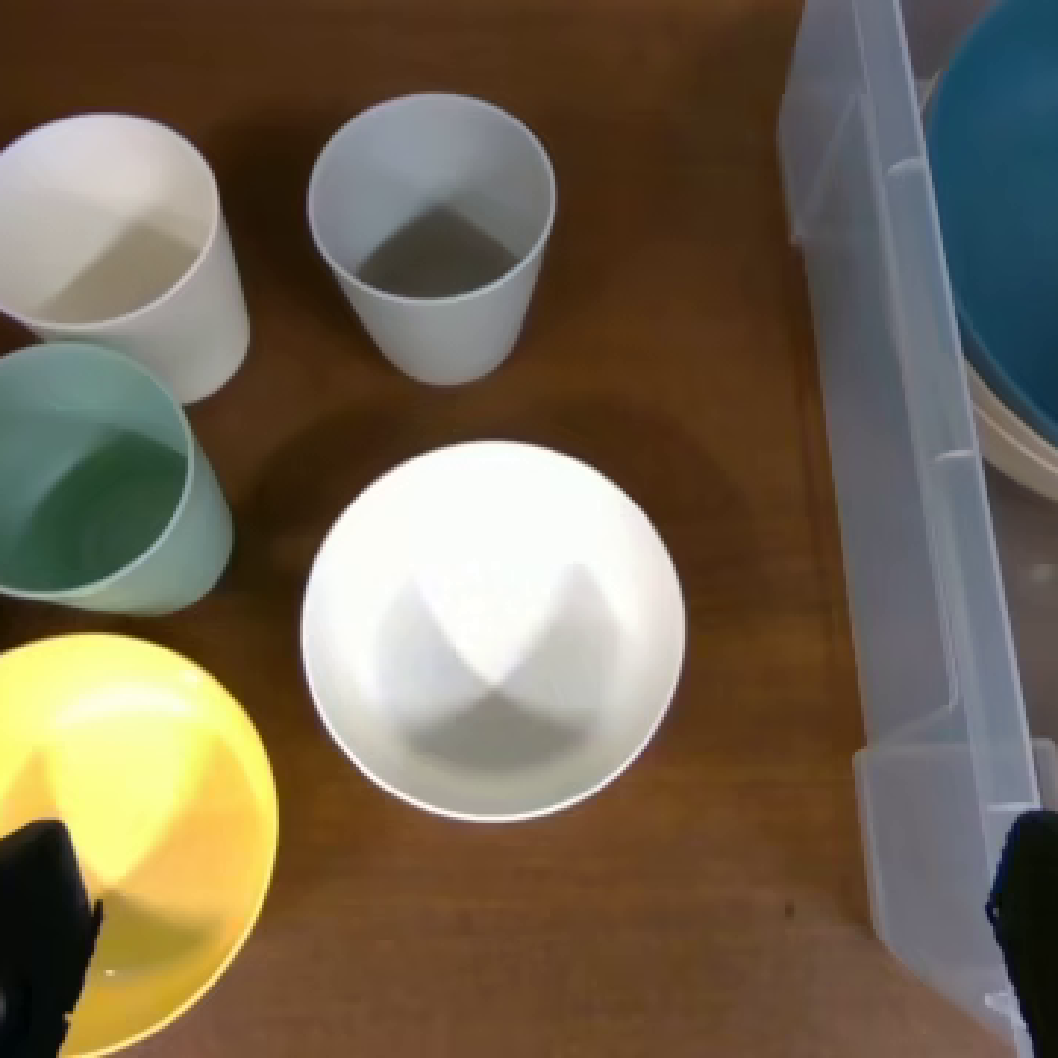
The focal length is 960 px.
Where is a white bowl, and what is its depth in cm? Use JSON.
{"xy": [495, 612], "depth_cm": 34.5}
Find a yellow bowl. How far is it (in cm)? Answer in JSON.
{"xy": [89, 733], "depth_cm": 32.4}
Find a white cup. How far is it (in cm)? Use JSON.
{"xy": [95, 233], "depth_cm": 33.4}
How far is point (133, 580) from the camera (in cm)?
27.4
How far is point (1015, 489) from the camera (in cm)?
36.7
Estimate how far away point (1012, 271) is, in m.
0.367
